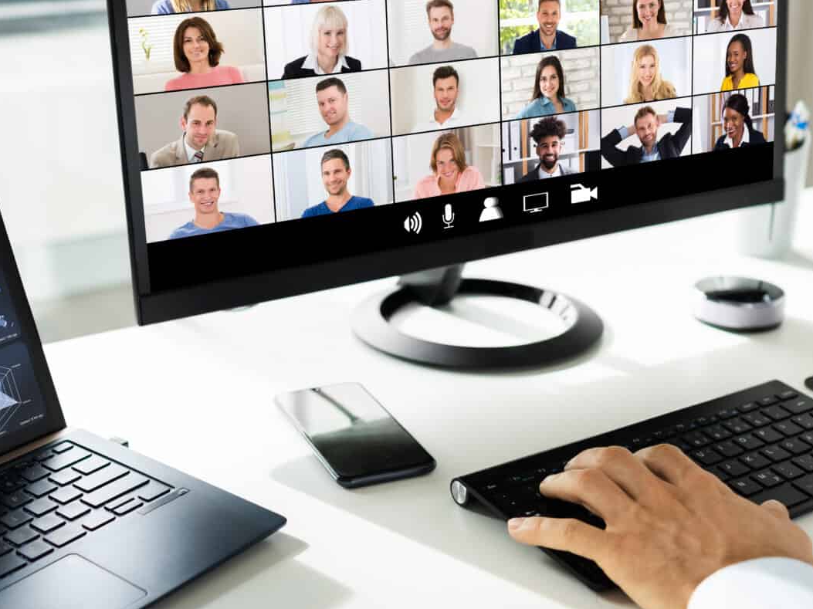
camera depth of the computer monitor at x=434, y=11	97.4 cm
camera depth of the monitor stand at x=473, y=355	102.2 cm
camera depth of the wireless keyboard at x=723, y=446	86.8 cm
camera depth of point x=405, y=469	86.1 cm
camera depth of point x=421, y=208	99.9 cm
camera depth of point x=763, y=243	126.9 cm
